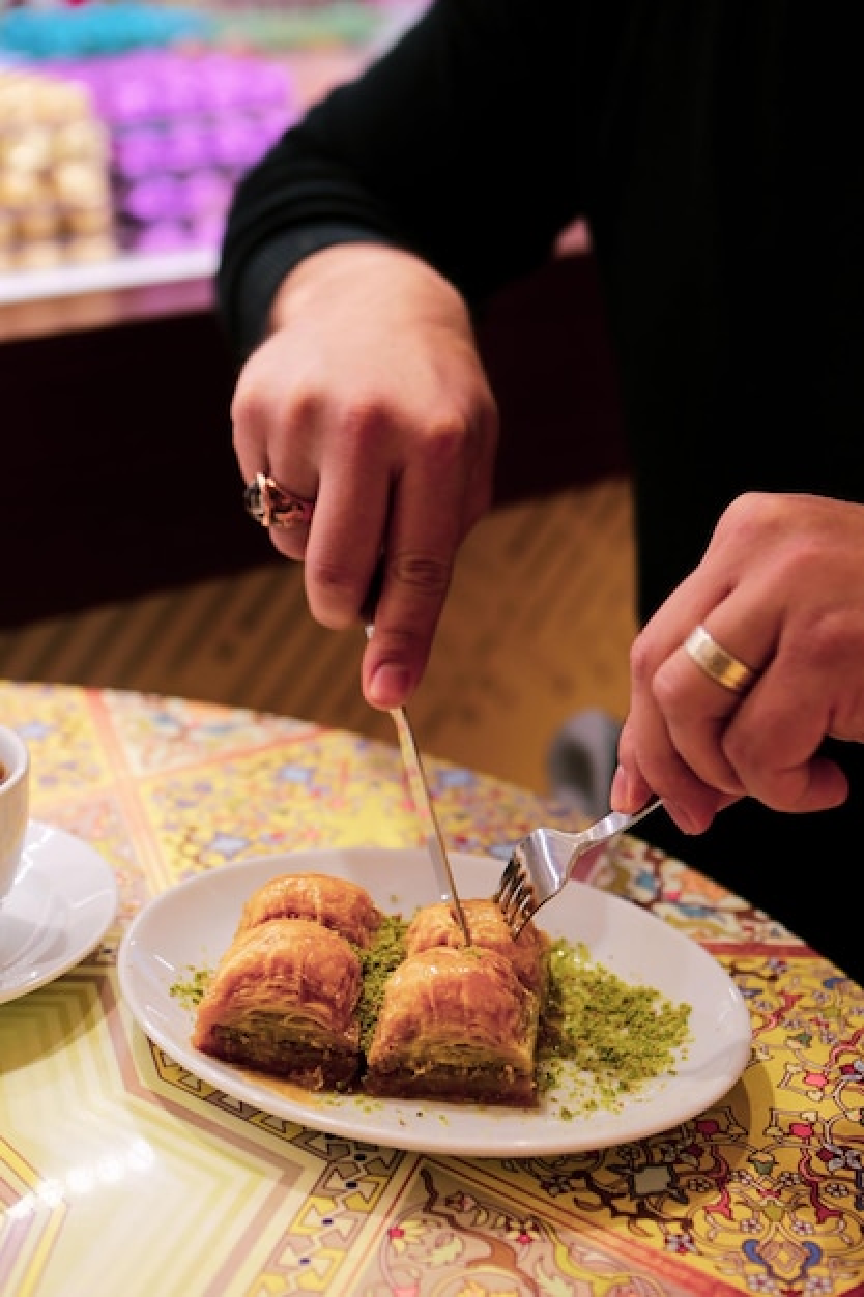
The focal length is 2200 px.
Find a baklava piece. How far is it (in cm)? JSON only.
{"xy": [454, 1030], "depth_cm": 64.7}
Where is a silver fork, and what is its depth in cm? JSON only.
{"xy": [552, 865], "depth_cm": 70.6}
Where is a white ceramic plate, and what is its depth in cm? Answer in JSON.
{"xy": [442, 1123], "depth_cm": 64.2}
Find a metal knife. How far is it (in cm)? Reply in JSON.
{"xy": [421, 794], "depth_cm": 76.1}
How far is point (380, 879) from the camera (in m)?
0.761
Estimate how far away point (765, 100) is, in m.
0.920
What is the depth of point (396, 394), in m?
0.773
